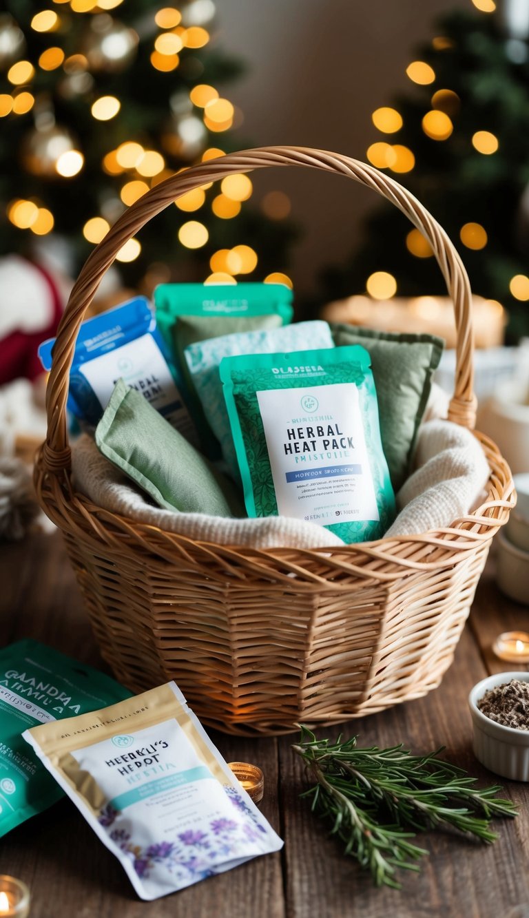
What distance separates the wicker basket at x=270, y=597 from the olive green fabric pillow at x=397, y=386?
Straight line: 10 inches.
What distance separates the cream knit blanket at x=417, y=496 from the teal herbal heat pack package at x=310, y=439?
Straight line: 3 inches.
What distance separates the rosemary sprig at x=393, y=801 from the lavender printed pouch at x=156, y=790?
Straight line: 6 inches.
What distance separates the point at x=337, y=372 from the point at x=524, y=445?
Straight line: 10 inches.
